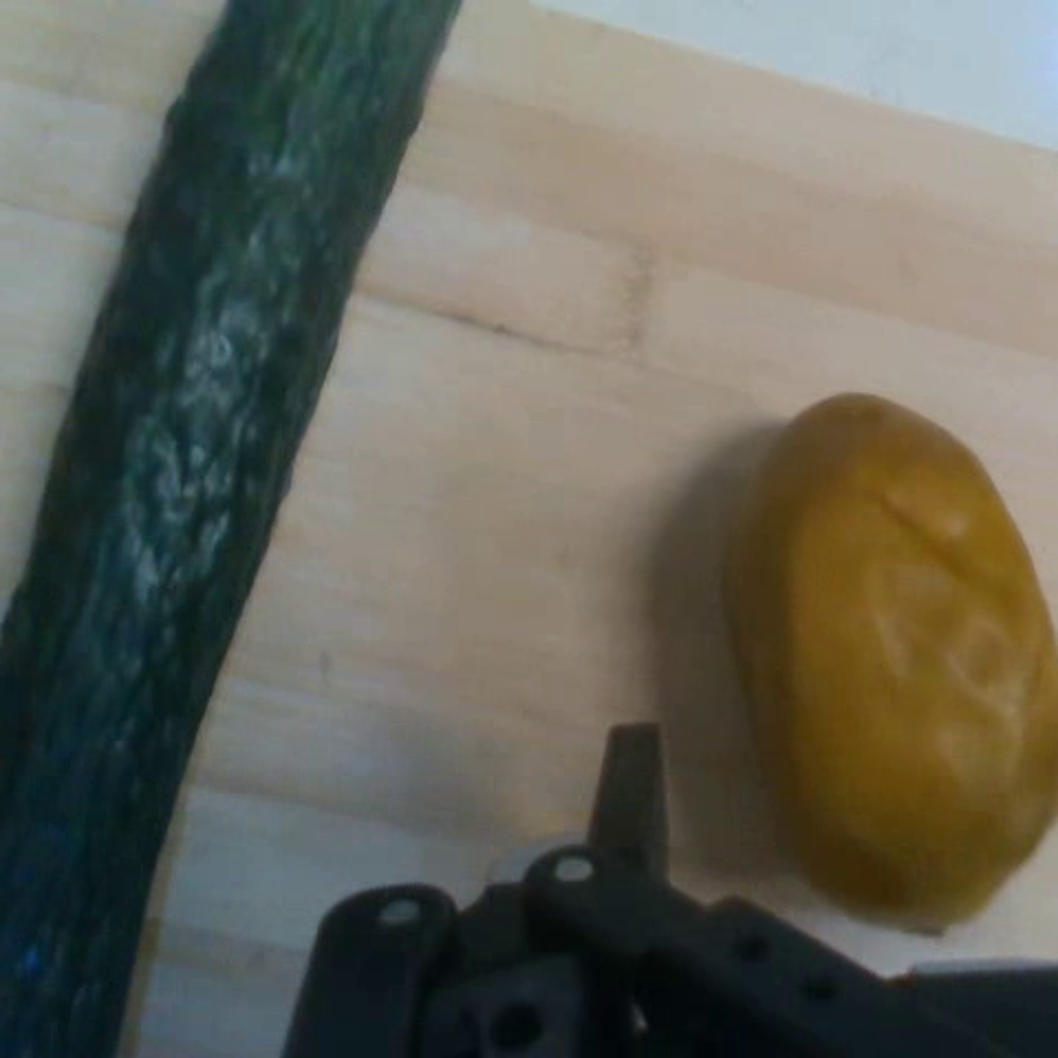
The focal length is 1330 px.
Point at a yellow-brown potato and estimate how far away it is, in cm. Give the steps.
Location: (904, 649)
Opposite edges: (830, 397), (965, 917)
Size in the image = sqrt((965 - 830)^2 + (917 - 397)^2) = 537 px
True size ≈ 8.5 cm
Distance = focal length * true size / size in the image = 1330 * 8.5 / 537 = 21.1 cm
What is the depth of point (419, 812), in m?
0.238
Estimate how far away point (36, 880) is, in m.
0.196
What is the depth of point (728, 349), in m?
0.262
